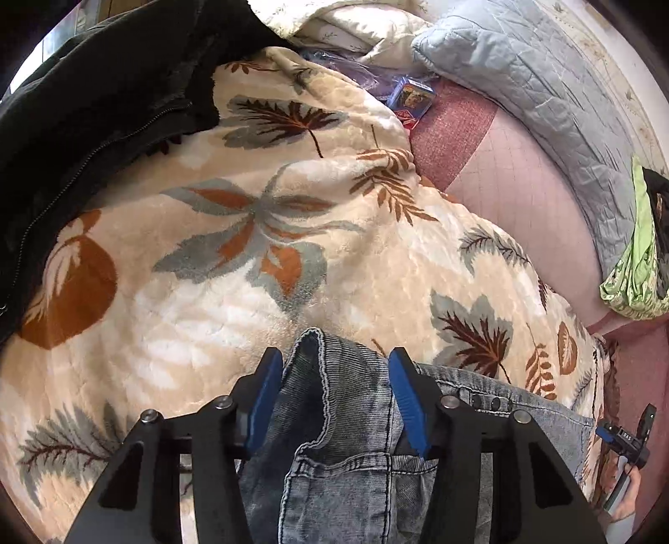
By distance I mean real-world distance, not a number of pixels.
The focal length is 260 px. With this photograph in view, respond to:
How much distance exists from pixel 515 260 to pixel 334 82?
388 millimetres

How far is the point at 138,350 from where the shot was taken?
0.381 feet

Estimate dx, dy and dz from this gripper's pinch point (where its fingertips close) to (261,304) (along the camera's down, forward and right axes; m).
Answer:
(-0.025, 0.013, -0.041)

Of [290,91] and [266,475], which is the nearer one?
[266,475]

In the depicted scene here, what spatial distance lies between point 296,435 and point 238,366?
0.157 feet

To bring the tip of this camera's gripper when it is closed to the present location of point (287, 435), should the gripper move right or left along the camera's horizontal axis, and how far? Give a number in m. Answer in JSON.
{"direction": "left", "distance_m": 0.024}

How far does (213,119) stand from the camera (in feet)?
0.68

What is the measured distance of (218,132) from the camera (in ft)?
0.68

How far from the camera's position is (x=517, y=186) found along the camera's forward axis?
1.052ft

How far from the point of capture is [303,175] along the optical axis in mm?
204

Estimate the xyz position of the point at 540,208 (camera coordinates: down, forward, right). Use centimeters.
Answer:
(-14.0, 32.7, 36.4)

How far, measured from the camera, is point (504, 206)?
0.35 m

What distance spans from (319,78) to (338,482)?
0.43m

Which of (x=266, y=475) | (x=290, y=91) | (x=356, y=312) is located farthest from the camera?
(x=290, y=91)

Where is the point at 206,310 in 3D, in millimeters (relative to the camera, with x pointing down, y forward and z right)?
(13, 137, -74)

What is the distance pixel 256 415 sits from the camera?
0.07m

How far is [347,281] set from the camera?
0.639 feet

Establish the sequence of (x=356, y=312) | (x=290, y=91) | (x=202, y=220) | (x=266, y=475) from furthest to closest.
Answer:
1. (x=290, y=91)
2. (x=356, y=312)
3. (x=202, y=220)
4. (x=266, y=475)

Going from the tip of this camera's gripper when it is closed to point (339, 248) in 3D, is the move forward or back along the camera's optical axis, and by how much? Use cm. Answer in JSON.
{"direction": "forward", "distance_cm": 6.4}

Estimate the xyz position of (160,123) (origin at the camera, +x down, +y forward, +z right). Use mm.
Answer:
(-146, 154, -154)

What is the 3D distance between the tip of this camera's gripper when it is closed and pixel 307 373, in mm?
18

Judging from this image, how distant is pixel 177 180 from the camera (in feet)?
0.59

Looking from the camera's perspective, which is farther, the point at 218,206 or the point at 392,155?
the point at 392,155

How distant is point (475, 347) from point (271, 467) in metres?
0.22

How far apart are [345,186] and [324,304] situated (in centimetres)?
12.6

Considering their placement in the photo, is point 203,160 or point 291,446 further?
point 203,160

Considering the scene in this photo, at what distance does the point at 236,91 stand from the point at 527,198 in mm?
474
